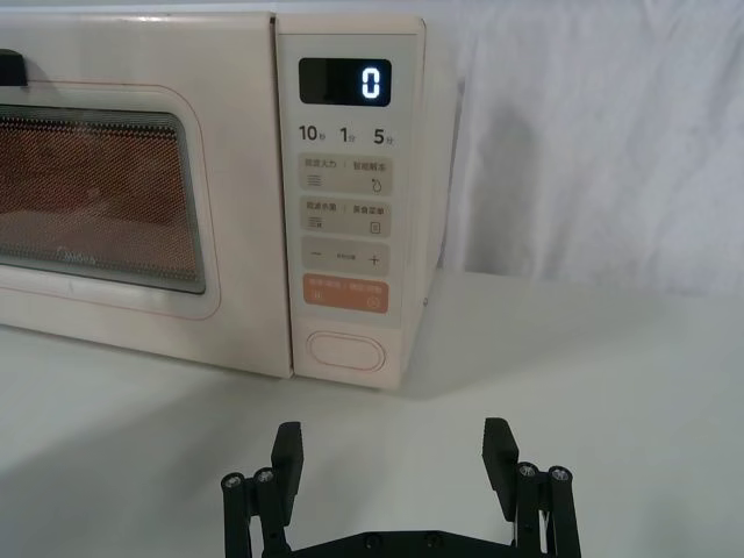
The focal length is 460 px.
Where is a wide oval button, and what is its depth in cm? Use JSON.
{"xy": [347, 350], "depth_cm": 32.4}
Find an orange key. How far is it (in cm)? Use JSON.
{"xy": [347, 293], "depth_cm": 30.5}
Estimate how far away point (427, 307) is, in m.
0.471
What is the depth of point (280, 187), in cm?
28.6
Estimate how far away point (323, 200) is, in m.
0.281
